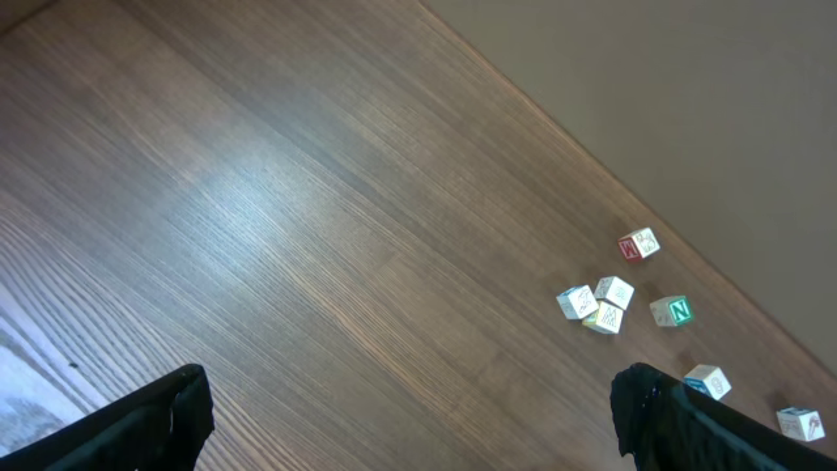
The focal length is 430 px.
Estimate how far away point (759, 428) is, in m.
0.064
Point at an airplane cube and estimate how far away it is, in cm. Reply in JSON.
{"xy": [704, 378], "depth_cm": 50.5}
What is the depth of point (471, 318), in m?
0.488
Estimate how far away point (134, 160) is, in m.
0.452
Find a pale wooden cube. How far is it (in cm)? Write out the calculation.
Location: (615, 289)
Edge pixels: (598, 284), (630, 297)
Span in pixels = √((630 - 598)² + (297 - 284)²) = 35 px
Real span ≈ 4.1 cm
Distance = focal length × real span / span in pixels = 430 × 4.1 / 35 = 50.4 cm
